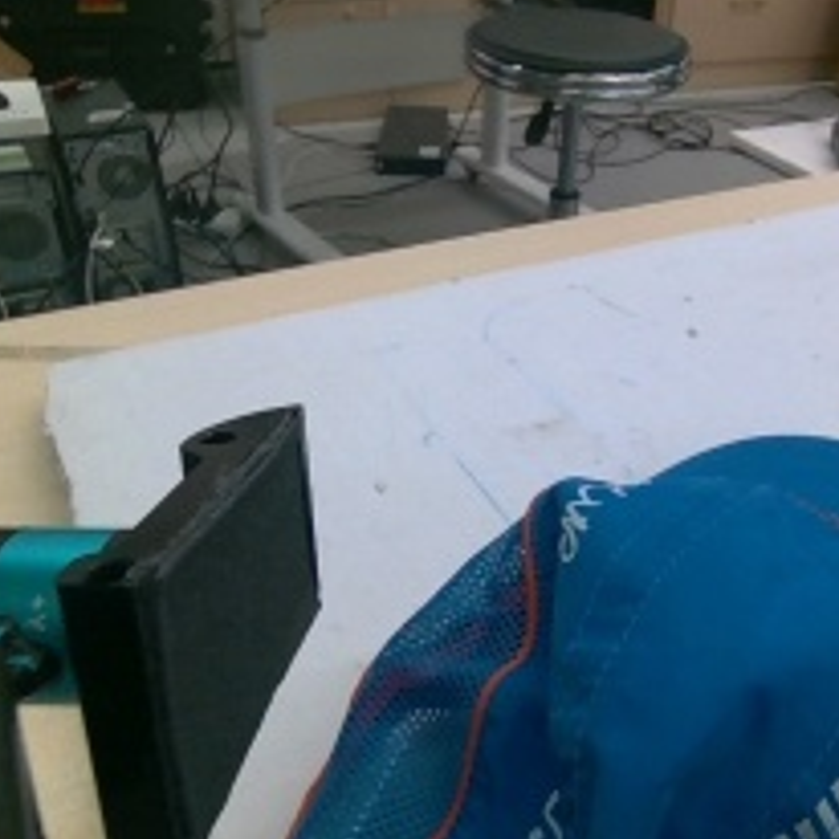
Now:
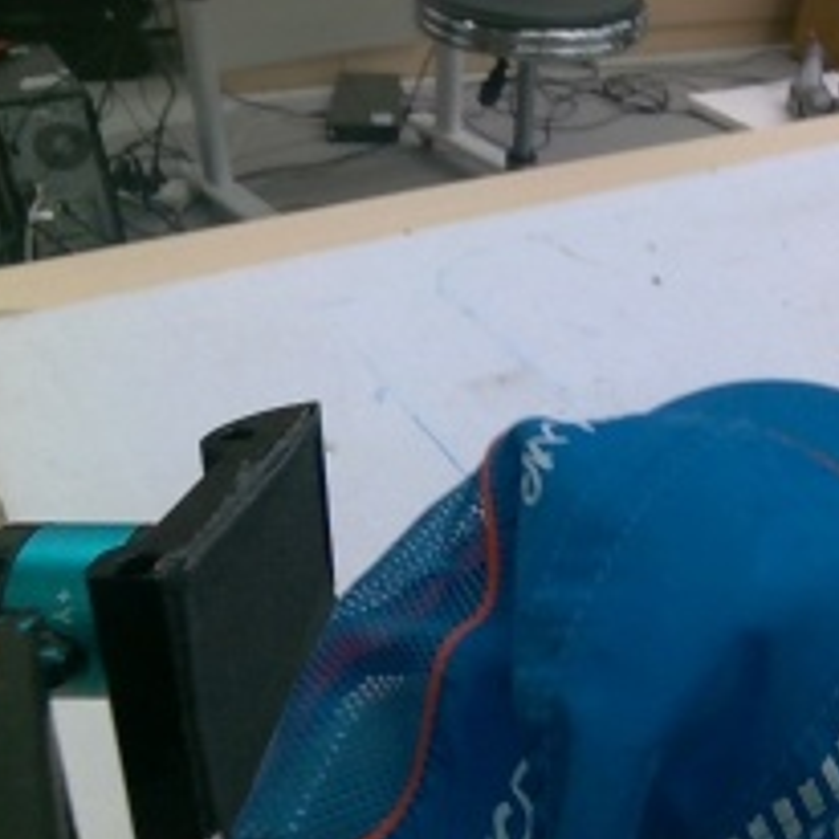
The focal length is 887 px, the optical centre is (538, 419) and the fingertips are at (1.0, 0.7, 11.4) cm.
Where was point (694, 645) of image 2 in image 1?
[709, 698]
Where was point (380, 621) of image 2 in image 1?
[428, 657]
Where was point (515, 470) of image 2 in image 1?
[554, 529]
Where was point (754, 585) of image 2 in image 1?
[763, 645]
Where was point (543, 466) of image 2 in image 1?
[579, 527]
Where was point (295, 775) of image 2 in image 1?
[350, 796]
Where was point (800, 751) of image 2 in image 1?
[797, 793]
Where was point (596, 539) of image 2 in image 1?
[624, 598]
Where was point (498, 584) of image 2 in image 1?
[537, 631]
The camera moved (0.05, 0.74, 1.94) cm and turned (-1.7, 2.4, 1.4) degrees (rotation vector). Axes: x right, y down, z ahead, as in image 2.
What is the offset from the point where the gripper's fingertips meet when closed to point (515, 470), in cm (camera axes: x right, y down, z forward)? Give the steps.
In image 1: (554, 529)
Lens distortion: small
Corrected for the turn = (554, 529) rotated by (1.7, -2.4, -1.4) degrees = (519, 502)
Parallax in y = 502 - 470 = 32 px
Pixels from centre = 502 - 419 = 83 px
Depth = (focal length * move down - pixels from centre * move ahead) / parallax = (887 * 0.74 - 83 * 1.94) / 32 = (656.38 - 161.02) / 32 = 495.36 / 32 = 15.5 cm
Right of the camera = (x - centre x) * depth / focal length = (515 - 538) * 15.5 / 887 = -0.4 cm
Down from the camera = (y - centre y) * depth / focal length = (470 - 419) * 15.5 / 887 = 0.9 cm
From the fingertips = (right, down, depth) - fingertips = (-0.4, 0.9, 15.5) - (1.0, 0.7, 11.4) = (-1.4, 0.2, 4.1) cm
If I closed now, would that point be between the fingertips? no
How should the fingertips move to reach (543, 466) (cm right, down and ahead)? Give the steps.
In image 1: (579, 527)
Lens distortion: small
Corrected for the turn = (579, 527) rotated by (1.7, -2.4, -1.4) degrees = (544, 500)
Parallax in y = 500 - 466 = 34 px
Pixels from centre = 500 - 419 = 81 px
Depth = (focal length * move down - pixels from centre * move ahead) / parallax = (887 * 0.74 - 81 * 1.94) / 34 = (656.38 - 157.14) / 34 = 499.24 / 34 = 14.7 cm
Right of the camera = (x - centre x) * depth / focal length = (543 - 538) * 14.7 / 887 = 0.1 cm
Down from the camera = (y - centre y) * depth / focal length = (466 - 419) * 14.7 / 887 = 0.8 cm
From the fingertips = (right, down, depth) - fingertips = (0.1, 0.8, 14.7) - (1.0, 0.7, 11.4) = (-0.9, 0.1, 3.3) cm
If I closed now, would that point be between the fingertips? no
